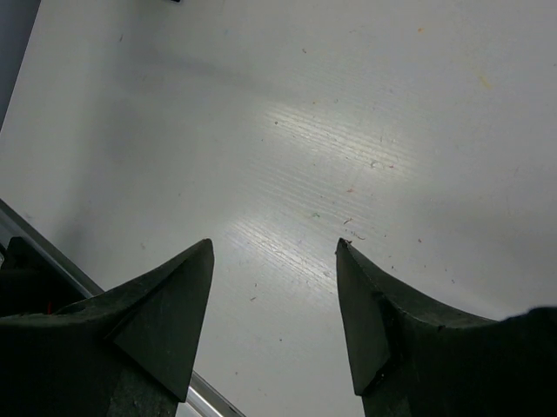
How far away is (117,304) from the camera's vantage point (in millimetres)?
79

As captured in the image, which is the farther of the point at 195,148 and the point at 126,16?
the point at 126,16

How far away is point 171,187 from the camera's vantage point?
403mm

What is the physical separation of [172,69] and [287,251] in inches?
10.49

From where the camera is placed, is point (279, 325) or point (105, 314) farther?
point (279, 325)

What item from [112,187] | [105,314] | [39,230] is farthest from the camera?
[39,230]

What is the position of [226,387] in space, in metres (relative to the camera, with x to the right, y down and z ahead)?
(-0.061, 0.188, 0.353)

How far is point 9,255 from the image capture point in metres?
0.51

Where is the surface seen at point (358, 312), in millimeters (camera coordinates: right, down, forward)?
(21, 31, 99)

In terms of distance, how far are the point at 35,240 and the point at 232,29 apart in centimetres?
42.8

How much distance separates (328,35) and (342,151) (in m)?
0.12

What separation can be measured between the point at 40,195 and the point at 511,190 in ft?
1.99

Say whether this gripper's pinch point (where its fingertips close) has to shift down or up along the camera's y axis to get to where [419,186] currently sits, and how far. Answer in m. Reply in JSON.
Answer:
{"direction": "up", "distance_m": 0.036}

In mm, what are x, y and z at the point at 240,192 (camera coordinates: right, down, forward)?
(-47, -15, 361)

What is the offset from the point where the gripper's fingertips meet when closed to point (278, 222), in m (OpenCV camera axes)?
(-0.002, -0.002, 0.190)

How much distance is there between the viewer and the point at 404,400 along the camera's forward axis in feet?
0.22

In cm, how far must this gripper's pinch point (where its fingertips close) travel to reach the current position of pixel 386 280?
6.2

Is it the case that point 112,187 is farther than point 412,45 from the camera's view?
Yes

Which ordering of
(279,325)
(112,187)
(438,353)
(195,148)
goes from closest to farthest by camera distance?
(438,353) < (279,325) < (195,148) < (112,187)

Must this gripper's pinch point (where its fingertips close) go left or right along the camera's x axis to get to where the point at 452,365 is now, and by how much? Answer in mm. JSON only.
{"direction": "right", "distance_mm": 30}

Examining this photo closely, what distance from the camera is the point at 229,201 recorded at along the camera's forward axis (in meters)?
0.37

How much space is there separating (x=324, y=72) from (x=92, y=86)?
34.8 centimetres

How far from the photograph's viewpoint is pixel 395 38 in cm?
30.1

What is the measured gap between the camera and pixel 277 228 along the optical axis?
1.114 ft

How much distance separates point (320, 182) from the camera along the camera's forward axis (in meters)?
0.32

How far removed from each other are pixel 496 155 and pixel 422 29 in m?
0.12

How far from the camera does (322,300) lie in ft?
1.03
